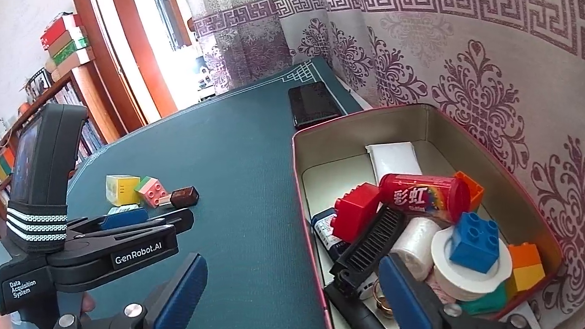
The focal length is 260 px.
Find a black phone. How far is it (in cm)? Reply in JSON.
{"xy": [312, 101], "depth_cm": 44.7}
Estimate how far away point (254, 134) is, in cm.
43.1
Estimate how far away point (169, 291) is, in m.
0.08
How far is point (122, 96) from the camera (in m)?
1.20
